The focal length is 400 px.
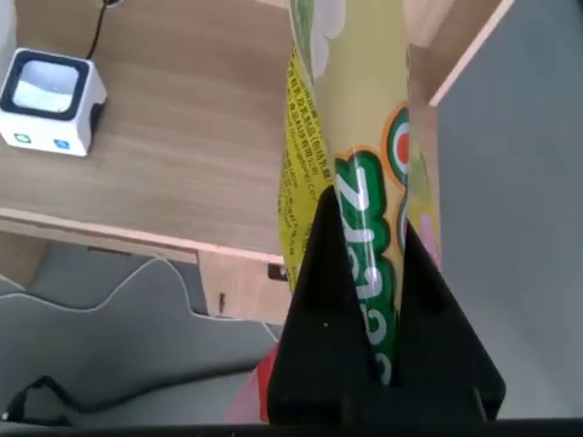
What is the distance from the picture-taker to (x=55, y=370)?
1104mm

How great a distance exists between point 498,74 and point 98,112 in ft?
5.387

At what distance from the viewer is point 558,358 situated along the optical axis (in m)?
1.292

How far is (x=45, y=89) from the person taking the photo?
51.3 cm

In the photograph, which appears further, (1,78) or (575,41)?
(575,41)

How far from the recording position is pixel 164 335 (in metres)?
1.173

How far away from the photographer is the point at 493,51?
166.5cm

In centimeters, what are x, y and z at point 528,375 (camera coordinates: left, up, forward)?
(-79.8, -53.0, 127.2)

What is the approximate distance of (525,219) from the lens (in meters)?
1.444

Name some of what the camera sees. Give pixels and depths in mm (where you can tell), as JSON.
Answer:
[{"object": "scanner", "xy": [45, 100], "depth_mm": 509}, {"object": "snack packet", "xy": [351, 134]}]

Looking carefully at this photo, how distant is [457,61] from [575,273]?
1.189 m

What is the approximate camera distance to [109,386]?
1113 mm

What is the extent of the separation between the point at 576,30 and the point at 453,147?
1000mm

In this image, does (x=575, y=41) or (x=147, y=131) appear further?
(x=575, y=41)

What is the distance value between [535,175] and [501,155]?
6.30 inches

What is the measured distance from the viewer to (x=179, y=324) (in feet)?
3.898

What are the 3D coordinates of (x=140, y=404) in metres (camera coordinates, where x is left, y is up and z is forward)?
(0.410, -0.509, 1.110)

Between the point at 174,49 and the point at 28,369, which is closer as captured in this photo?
the point at 174,49
